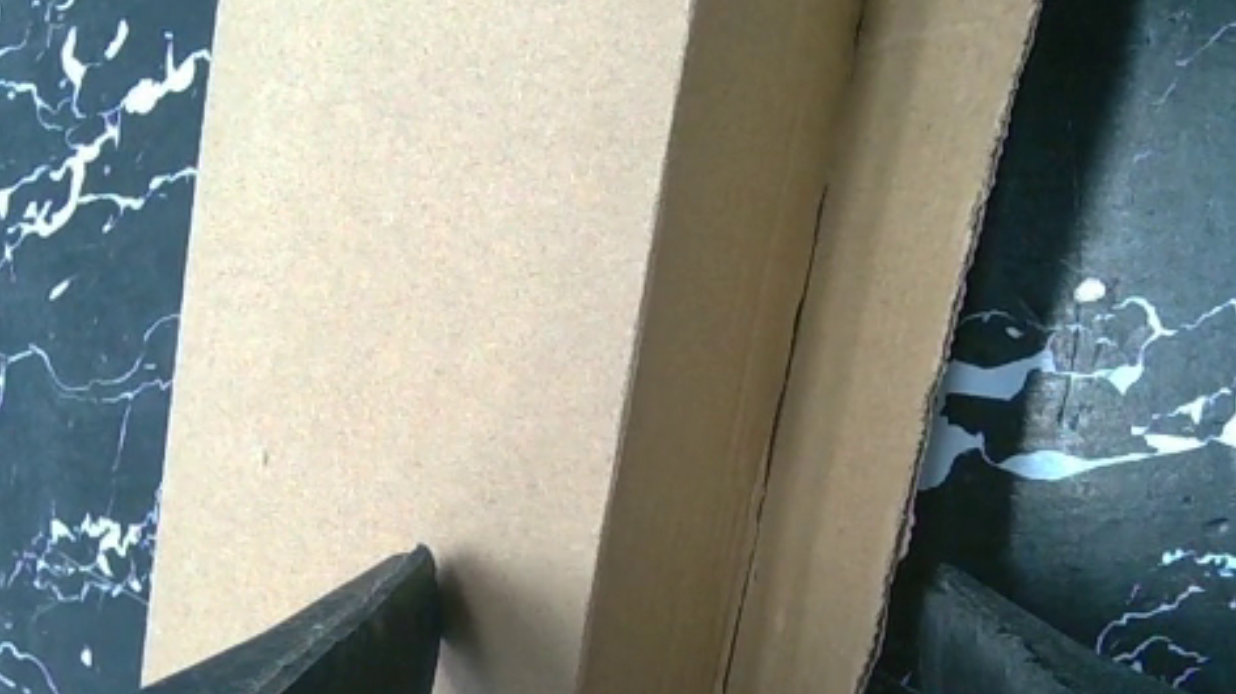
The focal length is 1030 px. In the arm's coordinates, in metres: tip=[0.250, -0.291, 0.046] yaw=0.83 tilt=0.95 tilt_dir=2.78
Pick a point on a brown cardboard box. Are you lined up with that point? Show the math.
Brown cardboard box: pixel (587, 205)
Spot straight below the gripper: (675, 592)
Offset right in the picture ≈ -0.005 m
Offset up in the picture ≈ 0.053 m
Picture right, in the arm's axes = (cos(yaw), sin(yaw)) = (cos(0.83), sin(0.83)) = (0.675, 0.738)
Picture up, in the arm's axes = (-sin(yaw), cos(yaw)) = (-0.738, 0.675)
Move = offset right × picture right + offset up × picture up = -0.005 × (0.675, 0.738) + 0.053 × (-0.738, 0.675) = (-0.042, 0.032) m
New position = tip + move = (0.250, -0.291) + (-0.042, 0.032) = (0.208, -0.259) m
Length of the move = √((-0.042)² + 0.032²) = 0.053 m
Lined up (within 0.02 m)? 0.053 ≥ 0.02, so no
